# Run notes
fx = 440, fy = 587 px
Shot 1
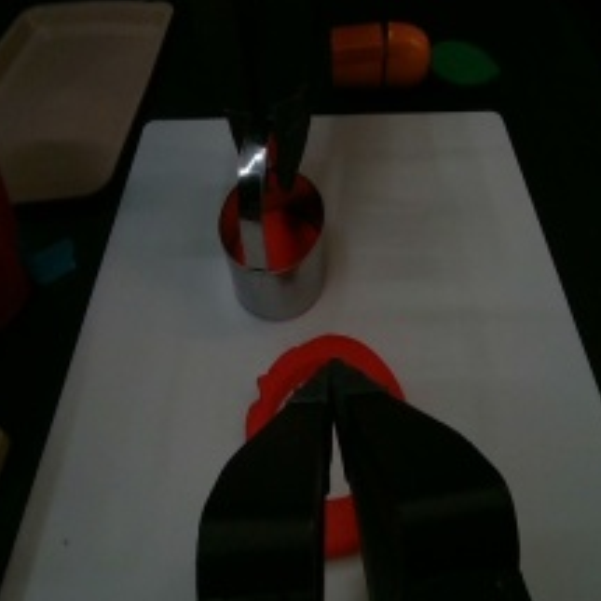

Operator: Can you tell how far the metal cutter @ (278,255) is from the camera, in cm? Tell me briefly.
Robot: Close to 21.6 cm.
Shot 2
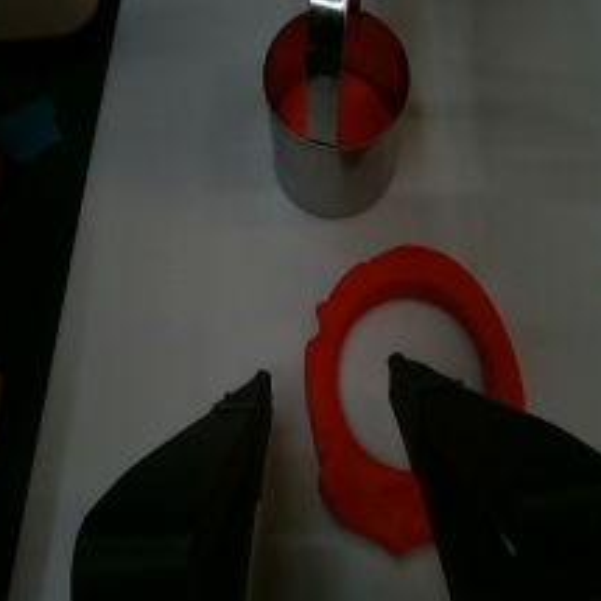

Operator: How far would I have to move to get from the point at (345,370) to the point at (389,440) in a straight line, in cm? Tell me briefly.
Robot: roughly 2.5 cm
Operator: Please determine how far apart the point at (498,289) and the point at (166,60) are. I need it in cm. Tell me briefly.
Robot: That's roughly 17.2 cm.
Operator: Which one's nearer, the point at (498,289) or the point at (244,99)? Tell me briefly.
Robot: The point at (498,289) sits closer.
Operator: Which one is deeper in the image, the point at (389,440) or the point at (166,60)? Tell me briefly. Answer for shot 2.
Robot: The point at (166,60) is deeper.
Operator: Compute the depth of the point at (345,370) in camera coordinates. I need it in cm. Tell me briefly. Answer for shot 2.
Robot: Roughly 16.0 cm from the viewpoint.
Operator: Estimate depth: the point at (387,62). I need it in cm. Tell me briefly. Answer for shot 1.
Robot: The camera is 32.0 cm from the point at (387,62).
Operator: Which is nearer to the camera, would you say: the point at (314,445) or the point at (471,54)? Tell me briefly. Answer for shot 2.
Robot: The point at (314,445).
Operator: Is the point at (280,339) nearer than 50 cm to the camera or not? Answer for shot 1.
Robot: Yes.
